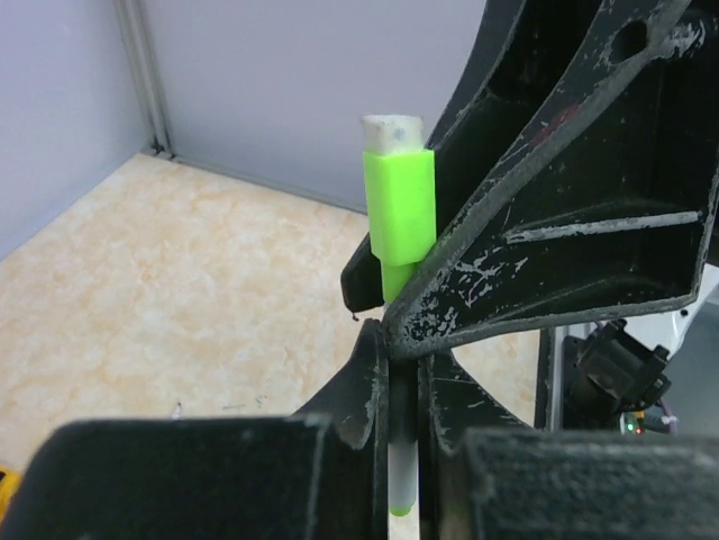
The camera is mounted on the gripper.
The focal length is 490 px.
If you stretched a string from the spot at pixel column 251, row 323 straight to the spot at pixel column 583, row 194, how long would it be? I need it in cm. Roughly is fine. I get 56cm.
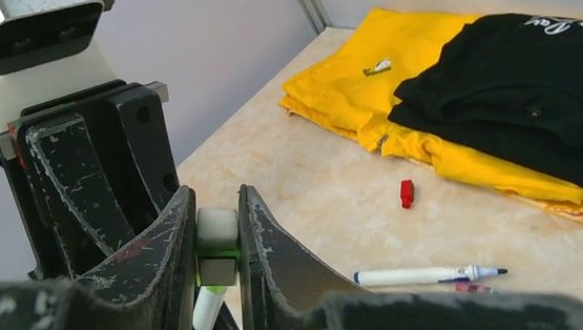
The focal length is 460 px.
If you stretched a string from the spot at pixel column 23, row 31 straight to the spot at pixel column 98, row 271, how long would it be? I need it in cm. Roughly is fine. I get 11cm.
